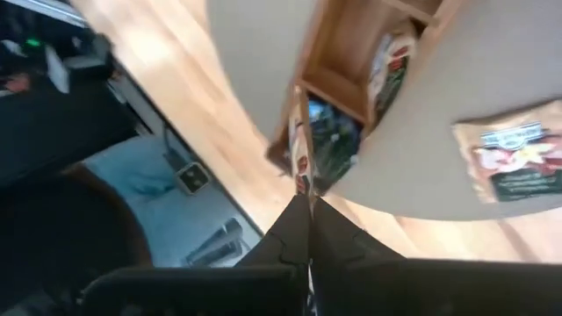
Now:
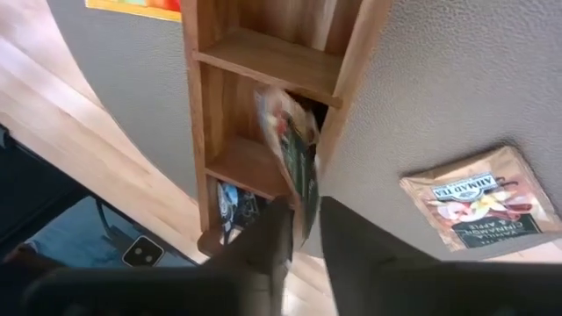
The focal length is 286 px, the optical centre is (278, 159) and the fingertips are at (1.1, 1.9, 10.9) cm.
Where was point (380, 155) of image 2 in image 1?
[445, 99]
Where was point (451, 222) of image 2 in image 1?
[490, 172]
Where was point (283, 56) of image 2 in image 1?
out of view
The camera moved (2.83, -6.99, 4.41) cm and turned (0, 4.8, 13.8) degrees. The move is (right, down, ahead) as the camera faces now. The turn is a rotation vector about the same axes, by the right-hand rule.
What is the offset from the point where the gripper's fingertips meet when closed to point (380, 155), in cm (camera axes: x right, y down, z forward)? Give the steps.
Match in image 1: (445, 99)
Lens distortion: small
With the camera's turn undone = (445, 99) rotated by (0, -4.8, -13.8) degrees = (397, 68)
Disparity in y = 68 - 155 = -87 px
Pixels from centre = 68 - 159 = -91 px
Depth = (focal length × move down - pixels from centre × move ahead) / disparity = (286 × (-6.99) - (-91) × 4.41) / (-87) = (-1999.14 - (-401.31)) / (-87) = -1597.83 / (-87) = 18.4 cm
Right of the camera = (x - centre x) × depth / focal length = (380 - 278) × 18.4 / 286 = 6.6 cm
Down from the camera = (y - centre y) × depth / focal length = (155 - 159) × 18.4 / 286 = -0.3 cm
From the fingertips = (right, down, depth) - fingertips = (6.6, -0.3, 18.4) - (1.1, 1.9, 10.9) = (5.5, -2.2, 7.5) cm
Between the fingers? no
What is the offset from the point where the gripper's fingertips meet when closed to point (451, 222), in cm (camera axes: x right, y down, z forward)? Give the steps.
Match in image 1: (490, 172)
Lens distortion: small
With the camera's turn undone = (490, 172) rotated by (0, -4.8, -13.8) degrees = (452, 126)
Disparity in y = 126 - 222 = -96 px
Pixels from centre = 126 - 159 = -33 px
Depth = (focal length × move down - pixels from centre × move ahead) / disparity = (286 × (-6.99) - (-33) × 4.41) / (-96) = (-1999.14 - (-145.53)) / (-96) = -1853.61 / (-96) = 19.3 cm
Right of the camera = (x - centre x) × depth / focal length = (451 - 278) × 19.3 / 286 = 11.7 cm
Down from the camera = (y - centre y) × depth / focal length = (222 - 159) × 19.3 / 286 = 4.3 cm
From the fingertips = (right, down, depth) - fingertips = (11.7, 4.3, 19.3) - (1.1, 1.9, 10.9) = (10.6, 2.4, 8.4) cm
Between the fingers? no
